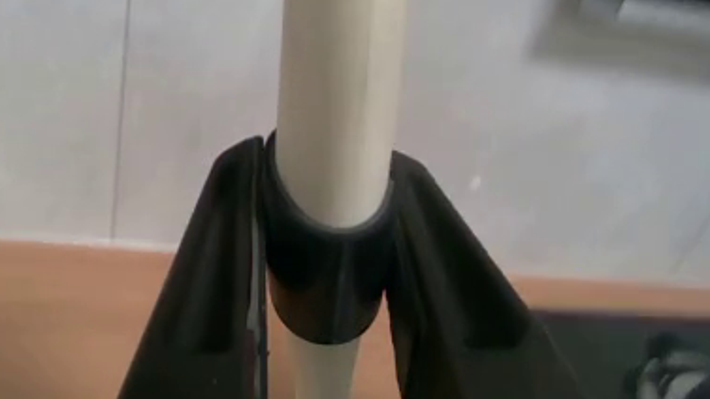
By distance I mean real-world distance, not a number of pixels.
- For the log: distance between the spot at 603,79 and the spot at 460,159?
- 15.9 centimeters
- How far is the spot at 584,123 from where the picture was taken?
- 67.0 centimeters
- What's the z-distance of the spot at 108,57 from the camera?
- 58.9 centimeters
- How far off is the spot at 460,159 from whoever took this picture?
- 65.9 centimeters
- Checking: how far is the spot at 68,70 from my camera right now?
- 59.4 centimeters
- How far back from the lens is the spot at 565,21?
- 61.2 centimeters
